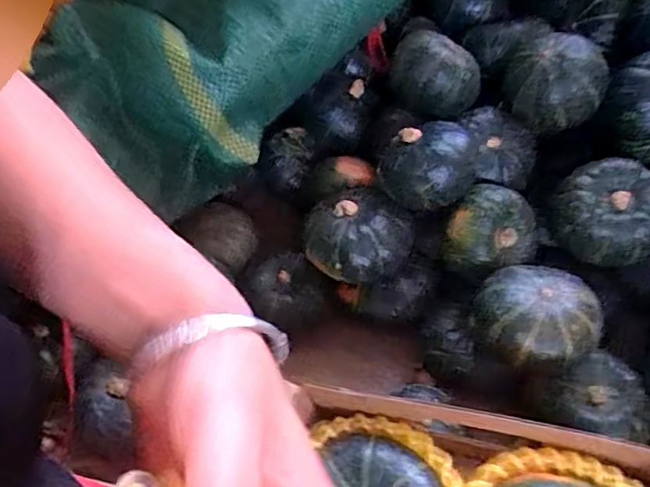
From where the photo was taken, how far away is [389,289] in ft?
1.516

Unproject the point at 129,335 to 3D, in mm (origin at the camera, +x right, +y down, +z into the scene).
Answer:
(-80, 38, 225)

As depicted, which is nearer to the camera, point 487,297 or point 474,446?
point 474,446

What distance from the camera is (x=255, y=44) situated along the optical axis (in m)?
0.405

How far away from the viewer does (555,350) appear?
371 millimetres

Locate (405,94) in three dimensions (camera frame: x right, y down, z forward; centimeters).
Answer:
(7.3, -13.6, 49.9)

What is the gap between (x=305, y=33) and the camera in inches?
16.01

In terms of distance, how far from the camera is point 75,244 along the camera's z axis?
0.746 feet

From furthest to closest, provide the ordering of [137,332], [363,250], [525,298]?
1. [363,250]
2. [525,298]
3. [137,332]

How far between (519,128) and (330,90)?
0.606 feet

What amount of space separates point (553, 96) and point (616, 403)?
247 millimetres

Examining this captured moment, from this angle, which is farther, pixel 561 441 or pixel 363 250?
pixel 363 250

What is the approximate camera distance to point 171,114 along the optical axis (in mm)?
427

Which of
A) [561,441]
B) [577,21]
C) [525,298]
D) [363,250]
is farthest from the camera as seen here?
[577,21]

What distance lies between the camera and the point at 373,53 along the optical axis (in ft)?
1.888

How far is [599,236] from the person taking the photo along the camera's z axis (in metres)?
0.429

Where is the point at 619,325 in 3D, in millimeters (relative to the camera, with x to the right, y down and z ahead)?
(248, 69, 461)

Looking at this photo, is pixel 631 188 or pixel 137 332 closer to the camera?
pixel 137 332

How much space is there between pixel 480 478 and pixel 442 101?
31.3 centimetres

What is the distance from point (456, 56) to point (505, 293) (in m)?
0.218

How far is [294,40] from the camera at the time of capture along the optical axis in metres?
0.404

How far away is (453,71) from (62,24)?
0.334 m

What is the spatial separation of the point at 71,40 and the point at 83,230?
0.310 m
